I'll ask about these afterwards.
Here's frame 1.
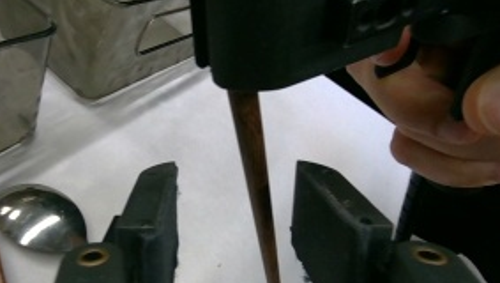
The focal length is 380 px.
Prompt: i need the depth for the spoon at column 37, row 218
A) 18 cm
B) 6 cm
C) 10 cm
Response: A

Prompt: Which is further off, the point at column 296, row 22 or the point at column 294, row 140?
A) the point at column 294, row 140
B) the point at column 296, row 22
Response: A

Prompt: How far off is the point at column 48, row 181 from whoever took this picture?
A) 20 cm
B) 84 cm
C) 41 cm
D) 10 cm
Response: A

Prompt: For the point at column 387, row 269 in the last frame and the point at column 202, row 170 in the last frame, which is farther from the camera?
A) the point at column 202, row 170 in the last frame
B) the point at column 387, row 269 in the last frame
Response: A

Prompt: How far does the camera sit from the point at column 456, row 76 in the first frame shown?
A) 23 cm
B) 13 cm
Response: B

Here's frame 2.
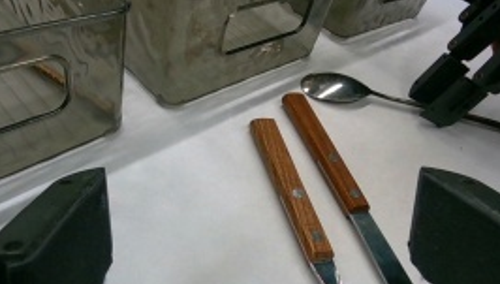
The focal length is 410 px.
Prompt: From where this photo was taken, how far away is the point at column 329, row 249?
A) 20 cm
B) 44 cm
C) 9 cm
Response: A

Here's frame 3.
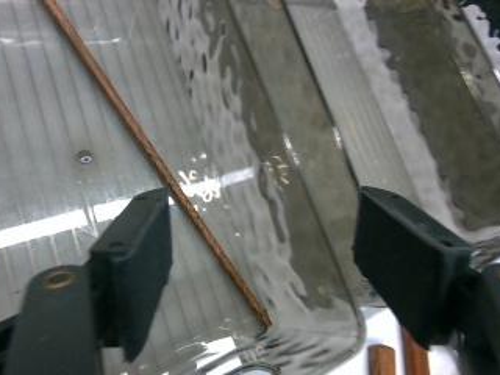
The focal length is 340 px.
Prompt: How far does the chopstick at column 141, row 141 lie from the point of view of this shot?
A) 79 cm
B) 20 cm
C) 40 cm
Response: B

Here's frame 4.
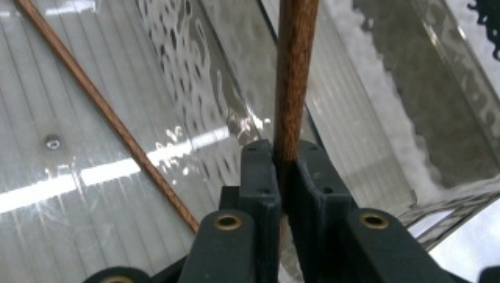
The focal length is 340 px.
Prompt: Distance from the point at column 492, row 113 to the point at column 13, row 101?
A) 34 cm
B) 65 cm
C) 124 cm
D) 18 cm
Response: A

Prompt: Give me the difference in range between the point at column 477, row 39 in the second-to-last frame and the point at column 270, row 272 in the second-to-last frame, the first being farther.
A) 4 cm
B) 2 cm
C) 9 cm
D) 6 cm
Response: C

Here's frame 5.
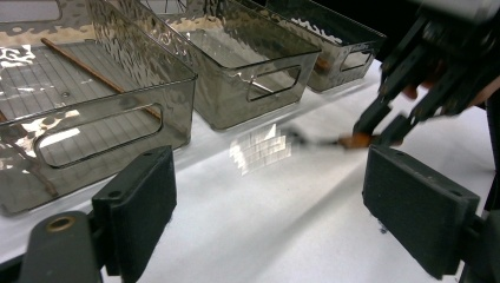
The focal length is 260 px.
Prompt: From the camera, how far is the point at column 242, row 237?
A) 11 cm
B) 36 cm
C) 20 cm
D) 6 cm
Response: C

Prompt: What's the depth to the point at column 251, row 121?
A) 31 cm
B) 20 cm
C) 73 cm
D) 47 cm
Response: A

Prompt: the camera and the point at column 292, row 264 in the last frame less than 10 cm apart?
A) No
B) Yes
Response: A

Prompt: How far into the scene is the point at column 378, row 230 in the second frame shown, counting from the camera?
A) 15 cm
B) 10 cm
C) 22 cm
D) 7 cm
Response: C

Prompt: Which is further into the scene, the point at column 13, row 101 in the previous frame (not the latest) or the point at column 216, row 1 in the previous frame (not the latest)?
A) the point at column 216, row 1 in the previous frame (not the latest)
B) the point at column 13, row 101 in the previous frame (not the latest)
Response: A

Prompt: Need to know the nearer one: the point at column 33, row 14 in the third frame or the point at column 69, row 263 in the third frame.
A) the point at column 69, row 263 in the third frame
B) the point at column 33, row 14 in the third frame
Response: A

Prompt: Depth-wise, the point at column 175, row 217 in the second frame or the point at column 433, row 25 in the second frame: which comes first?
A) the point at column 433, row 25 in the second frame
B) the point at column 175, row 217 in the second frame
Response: B

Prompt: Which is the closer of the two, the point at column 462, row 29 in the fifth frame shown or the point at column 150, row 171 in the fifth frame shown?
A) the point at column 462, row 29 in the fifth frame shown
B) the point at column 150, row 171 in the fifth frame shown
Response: B

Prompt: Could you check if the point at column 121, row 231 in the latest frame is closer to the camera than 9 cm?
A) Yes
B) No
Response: A

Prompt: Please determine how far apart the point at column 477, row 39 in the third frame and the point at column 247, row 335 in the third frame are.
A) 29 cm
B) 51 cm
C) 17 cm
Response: A

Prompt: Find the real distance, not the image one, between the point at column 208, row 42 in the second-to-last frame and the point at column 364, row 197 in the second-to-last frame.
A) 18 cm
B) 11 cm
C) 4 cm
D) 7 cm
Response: A

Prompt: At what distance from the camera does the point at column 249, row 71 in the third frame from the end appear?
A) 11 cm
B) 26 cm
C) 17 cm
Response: C

